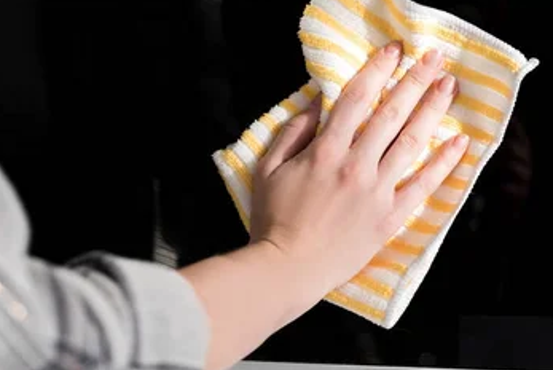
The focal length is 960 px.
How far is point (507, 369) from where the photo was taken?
0.67 m

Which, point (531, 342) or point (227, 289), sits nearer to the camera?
point (227, 289)

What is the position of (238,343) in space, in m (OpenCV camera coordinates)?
(-0.02, 0.08, 0.48)

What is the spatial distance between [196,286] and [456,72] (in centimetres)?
25

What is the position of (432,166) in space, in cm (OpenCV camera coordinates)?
(10, -1, 62)

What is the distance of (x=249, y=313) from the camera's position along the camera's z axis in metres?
0.49

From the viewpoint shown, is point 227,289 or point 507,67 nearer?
point 227,289

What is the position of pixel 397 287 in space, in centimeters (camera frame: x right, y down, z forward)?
(8, 7, 64)

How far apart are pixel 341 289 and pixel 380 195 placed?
86mm

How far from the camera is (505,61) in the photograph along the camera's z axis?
0.61m

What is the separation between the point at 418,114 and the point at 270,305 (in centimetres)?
18

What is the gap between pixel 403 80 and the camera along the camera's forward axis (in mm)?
618

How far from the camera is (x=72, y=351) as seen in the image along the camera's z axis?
0.36 metres

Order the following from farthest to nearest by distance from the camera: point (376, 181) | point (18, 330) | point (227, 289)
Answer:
point (376, 181)
point (227, 289)
point (18, 330)

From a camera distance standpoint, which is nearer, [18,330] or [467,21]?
[18,330]

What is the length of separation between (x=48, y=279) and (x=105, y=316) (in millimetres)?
26

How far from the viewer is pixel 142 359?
0.38 metres

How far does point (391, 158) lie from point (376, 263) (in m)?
0.08

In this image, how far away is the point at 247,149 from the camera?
65 cm

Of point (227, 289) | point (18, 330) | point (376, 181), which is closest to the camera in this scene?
point (18, 330)

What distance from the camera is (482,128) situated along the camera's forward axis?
2.05ft

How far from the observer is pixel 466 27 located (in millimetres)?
623

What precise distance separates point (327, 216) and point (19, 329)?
25 centimetres
